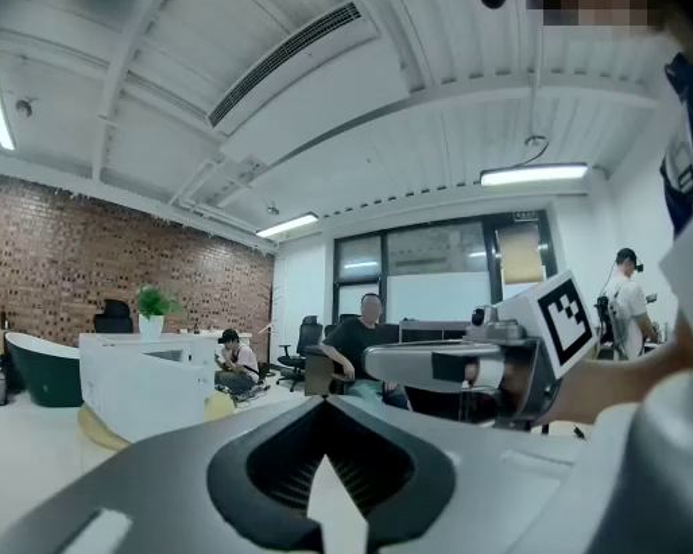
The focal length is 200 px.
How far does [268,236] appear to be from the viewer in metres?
4.03

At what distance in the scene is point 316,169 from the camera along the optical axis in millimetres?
2471

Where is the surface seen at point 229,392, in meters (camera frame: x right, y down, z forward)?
(-1.463, 1.440, 2.067)

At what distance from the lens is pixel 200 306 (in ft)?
9.14

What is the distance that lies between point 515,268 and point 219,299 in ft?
15.63

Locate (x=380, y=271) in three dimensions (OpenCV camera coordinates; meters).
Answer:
(0.581, -0.095, 3.447)

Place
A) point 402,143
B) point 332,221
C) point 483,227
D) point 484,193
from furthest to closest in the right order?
point 332,221, point 483,227, point 484,193, point 402,143

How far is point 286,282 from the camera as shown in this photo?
13.388 feet

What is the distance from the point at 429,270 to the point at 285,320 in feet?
9.29

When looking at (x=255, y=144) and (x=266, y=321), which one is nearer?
(x=255, y=144)

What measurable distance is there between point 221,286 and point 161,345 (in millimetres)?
3088

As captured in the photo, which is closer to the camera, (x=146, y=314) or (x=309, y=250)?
(x=146, y=314)

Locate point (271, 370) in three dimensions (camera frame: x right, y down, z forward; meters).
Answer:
(-1.501, 1.863, 3.658)

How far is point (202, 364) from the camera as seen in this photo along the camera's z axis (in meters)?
0.65

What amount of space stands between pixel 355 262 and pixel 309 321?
1345 millimetres

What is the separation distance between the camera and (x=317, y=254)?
388.7 cm

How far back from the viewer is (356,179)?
2.70 metres

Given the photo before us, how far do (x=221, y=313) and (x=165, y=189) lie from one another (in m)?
2.23

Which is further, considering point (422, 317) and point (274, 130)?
point (422, 317)

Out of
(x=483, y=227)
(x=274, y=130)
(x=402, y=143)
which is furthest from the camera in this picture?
(x=483, y=227)

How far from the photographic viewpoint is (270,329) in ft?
12.88

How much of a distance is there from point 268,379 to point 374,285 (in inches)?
96.19

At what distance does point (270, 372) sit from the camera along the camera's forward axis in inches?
134.78
